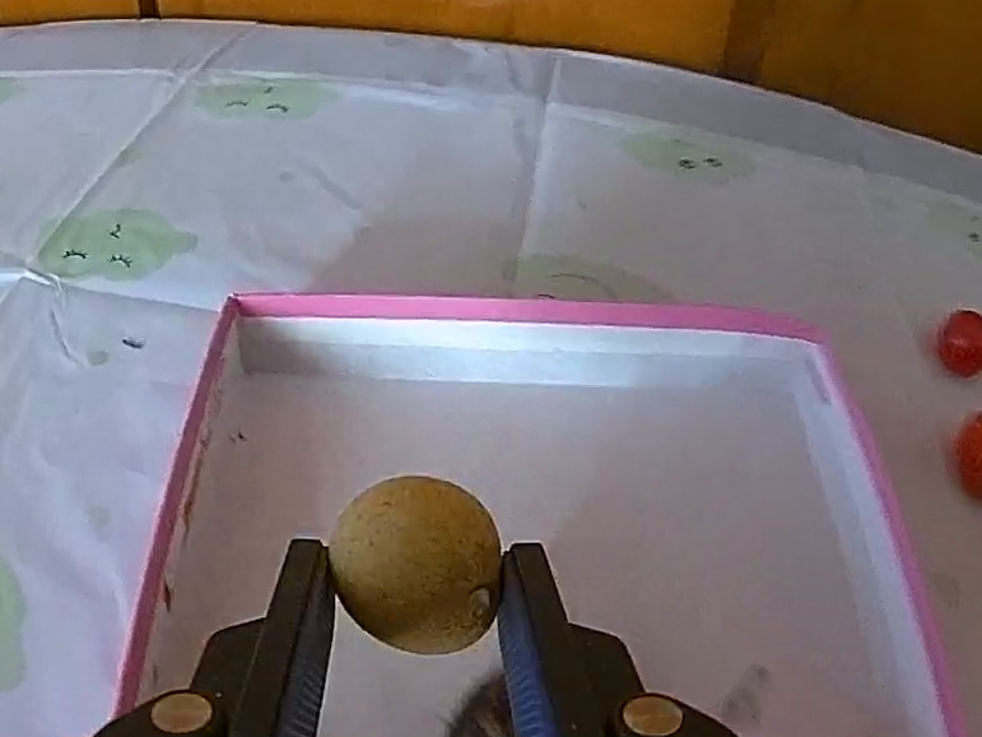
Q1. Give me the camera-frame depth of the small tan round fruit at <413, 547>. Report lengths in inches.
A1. 4.1 in

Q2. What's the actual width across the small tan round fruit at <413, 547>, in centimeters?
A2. 2.4 cm

